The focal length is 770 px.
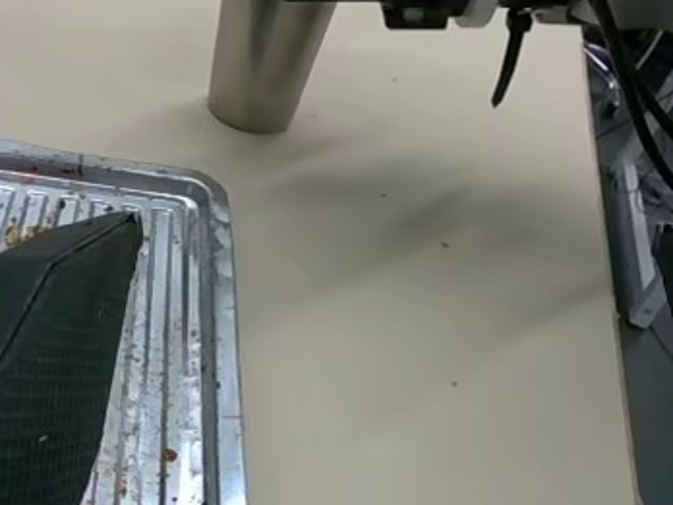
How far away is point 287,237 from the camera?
0.351 m

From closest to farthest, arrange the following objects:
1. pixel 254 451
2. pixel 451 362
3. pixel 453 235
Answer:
pixel 254 451 → pixel 451 362 → pixel 453 235

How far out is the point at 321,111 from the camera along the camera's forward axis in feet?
1.499

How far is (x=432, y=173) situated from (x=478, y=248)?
0.221 feet

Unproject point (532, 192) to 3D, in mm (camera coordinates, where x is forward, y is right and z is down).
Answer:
(450, 116, -36)

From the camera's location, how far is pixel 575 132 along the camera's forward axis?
0.538 m

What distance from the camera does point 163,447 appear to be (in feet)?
0.794

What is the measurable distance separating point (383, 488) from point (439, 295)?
113 mm

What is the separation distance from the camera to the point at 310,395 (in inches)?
11.04

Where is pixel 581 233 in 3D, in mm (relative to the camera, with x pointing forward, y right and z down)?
(426, 137, -11)

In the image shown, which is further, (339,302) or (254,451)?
(339,302)

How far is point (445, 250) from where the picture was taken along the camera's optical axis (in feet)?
1.242

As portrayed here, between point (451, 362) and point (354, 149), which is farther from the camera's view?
point (354, 149)

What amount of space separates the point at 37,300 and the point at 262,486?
18.8 cm

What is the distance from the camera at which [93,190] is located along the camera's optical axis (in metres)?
0.329

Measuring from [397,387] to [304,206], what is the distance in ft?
0.377

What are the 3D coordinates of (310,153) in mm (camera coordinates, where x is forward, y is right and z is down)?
(415, -14, -54)

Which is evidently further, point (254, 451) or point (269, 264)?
point (269, 264)

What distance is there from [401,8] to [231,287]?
14.5 cm

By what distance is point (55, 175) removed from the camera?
0.327 m

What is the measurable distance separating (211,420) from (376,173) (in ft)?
0.666

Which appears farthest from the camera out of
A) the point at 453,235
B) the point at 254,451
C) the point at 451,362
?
the point at 453,235

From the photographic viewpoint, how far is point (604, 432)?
1.024 ft
